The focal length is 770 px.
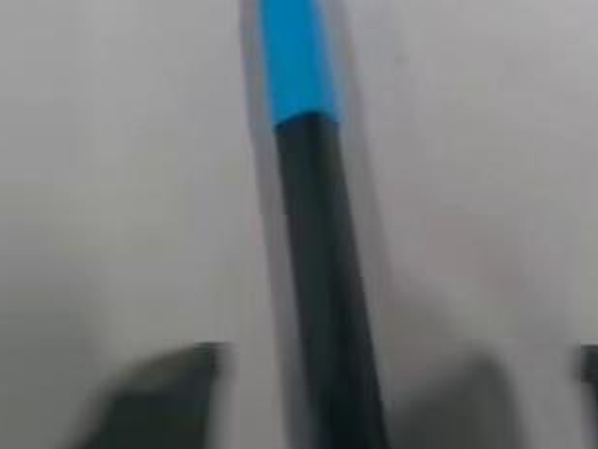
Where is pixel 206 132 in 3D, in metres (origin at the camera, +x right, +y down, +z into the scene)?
(-0.016, -0.015, 0.133)

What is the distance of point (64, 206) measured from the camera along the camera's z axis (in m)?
0.131

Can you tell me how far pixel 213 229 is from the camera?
126 mm

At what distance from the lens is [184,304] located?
0.120 meters

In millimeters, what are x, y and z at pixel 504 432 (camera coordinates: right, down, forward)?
(30, 30, 107)

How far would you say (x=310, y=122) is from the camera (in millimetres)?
125

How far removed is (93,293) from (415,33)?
71mm

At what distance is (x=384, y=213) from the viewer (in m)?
0.124

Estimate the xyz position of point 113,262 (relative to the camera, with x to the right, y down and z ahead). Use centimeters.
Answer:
(-3.0, 0.6, 12.5)

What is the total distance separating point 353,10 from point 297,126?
0.029 meters

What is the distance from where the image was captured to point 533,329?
113 millimetres

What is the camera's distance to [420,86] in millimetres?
133

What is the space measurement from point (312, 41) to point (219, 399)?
0.062 m

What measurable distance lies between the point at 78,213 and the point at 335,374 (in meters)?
0.053

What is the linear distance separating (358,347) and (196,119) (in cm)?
5.1

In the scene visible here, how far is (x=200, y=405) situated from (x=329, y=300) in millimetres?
25

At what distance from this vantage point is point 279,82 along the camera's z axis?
130 mm

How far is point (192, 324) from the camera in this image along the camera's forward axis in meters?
0.119
